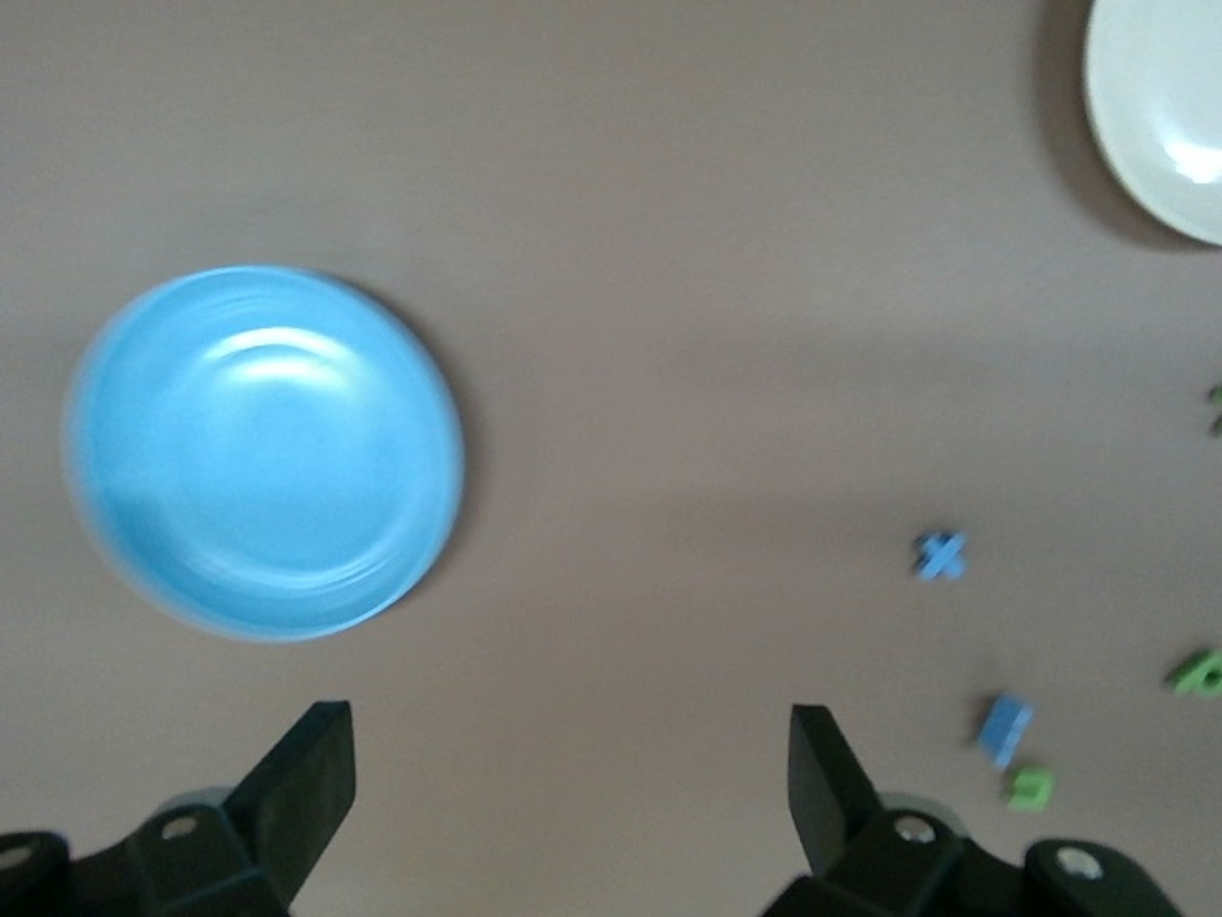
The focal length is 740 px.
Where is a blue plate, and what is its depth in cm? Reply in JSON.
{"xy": [264, 438], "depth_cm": 39.6}
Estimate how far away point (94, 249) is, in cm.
38.0
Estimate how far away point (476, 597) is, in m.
0.424
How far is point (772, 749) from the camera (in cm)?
45.0
